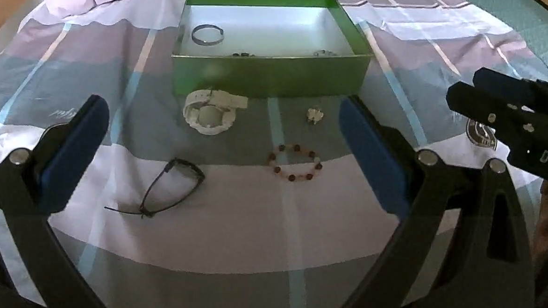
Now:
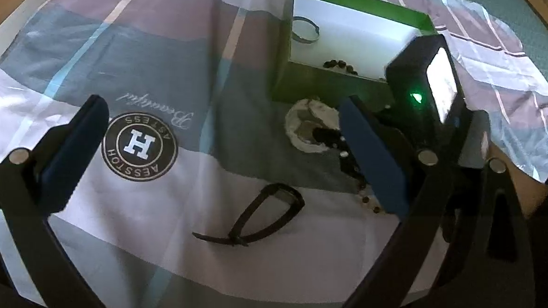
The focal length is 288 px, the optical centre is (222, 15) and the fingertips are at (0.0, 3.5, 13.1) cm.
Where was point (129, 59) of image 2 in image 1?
[59, 84]
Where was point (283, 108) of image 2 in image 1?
[187, 101]
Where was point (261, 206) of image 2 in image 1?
[167, 184]
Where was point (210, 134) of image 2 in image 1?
[118, 129]
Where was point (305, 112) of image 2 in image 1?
[200, 101]
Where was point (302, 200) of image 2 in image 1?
[202, 173]
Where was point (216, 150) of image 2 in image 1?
[124, 141]
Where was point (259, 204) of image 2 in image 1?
[163, 181]
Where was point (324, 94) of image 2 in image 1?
[218, 81]
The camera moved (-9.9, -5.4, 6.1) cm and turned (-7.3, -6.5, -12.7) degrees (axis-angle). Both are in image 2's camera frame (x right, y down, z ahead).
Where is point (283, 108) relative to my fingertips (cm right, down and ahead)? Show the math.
Same point in image 1: (187, 101)
Lens distortion: too large to triangulate
Depth by eye ≈ 33.5 cm
Right of the camera ≈ 7.5 cm
Down from the camera ≈ 11.3 cm
Offset = (right, down, depth) − fingertips = (7.5, 11.3, 33.5) − (0.0, 3.5, 13.1) = (7.5, 7.8, 20.4) cm
Between the fingers? no
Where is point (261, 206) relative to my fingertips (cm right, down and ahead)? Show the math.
Same point in image 1: (167, 184)
Lens distortion: too large to triangulate
Depth by eye ≈ 23.4 cm
Right of the camera ≈ 3.8 cm
Down from the camera ≈ 18.6 cm
Offset = (right, down, depth) − fingertips = (3.8, 18.6, 23.4) − (0.0, 3.5, 13.1) = (3.8, 15.1, 10.3) cm
Between the fingers? no
